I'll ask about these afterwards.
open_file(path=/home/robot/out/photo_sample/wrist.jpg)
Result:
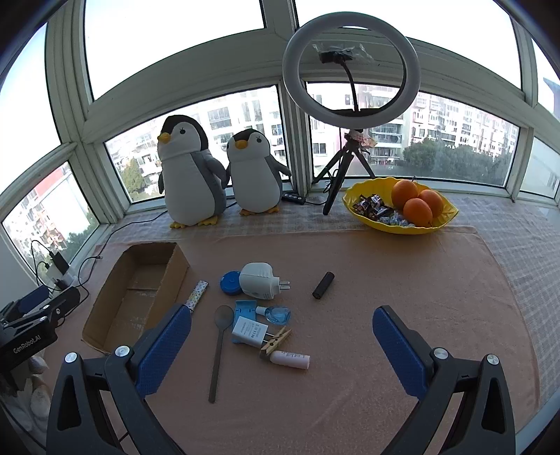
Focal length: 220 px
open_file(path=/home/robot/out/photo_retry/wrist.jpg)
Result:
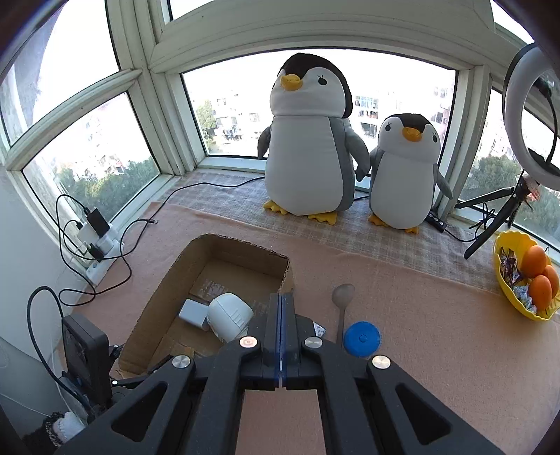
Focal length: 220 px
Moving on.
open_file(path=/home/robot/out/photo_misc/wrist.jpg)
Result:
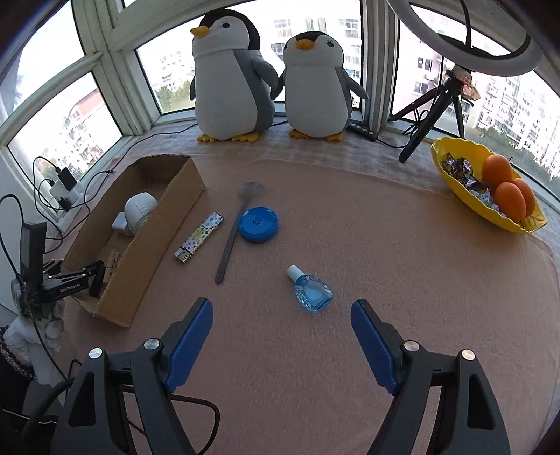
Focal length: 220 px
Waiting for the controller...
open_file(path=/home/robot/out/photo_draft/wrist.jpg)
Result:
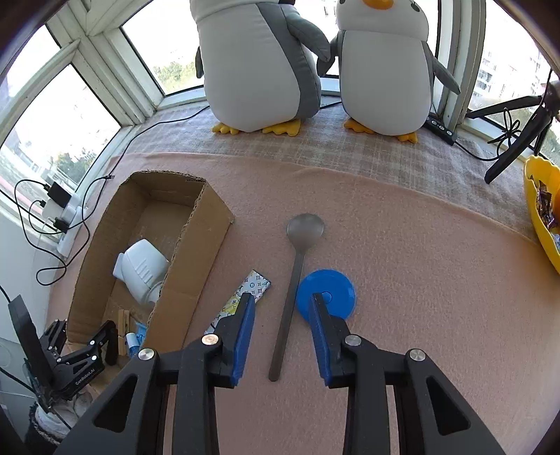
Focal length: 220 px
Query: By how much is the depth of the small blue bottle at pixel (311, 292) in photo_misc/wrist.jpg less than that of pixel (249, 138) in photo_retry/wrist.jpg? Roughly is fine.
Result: 31 cm
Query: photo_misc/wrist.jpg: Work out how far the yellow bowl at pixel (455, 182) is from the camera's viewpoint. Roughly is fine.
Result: 22 cm
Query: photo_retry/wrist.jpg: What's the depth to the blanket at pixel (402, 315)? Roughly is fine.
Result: 27 cm
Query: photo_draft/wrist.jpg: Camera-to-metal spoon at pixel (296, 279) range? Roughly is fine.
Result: 19 cm
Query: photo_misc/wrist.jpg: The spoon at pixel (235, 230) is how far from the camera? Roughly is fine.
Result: 27 cm
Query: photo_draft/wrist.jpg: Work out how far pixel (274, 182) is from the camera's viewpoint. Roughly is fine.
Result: 24 cm
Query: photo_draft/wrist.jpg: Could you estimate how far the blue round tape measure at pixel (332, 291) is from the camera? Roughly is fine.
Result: 17 cm
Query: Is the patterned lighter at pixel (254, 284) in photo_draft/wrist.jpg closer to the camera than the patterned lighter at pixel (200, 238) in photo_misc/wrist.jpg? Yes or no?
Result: yes
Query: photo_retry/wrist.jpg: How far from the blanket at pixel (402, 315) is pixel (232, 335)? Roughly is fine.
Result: 24 cm
